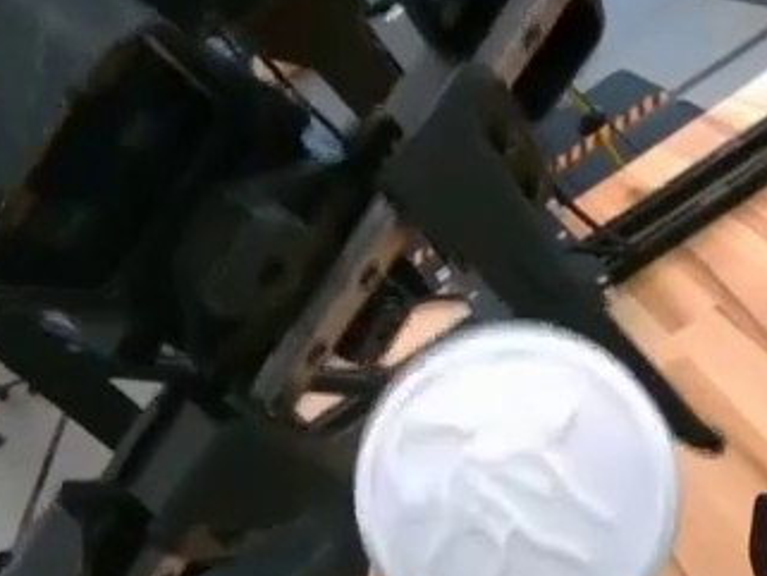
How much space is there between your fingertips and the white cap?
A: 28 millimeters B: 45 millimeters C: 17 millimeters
A: 28 millimeters
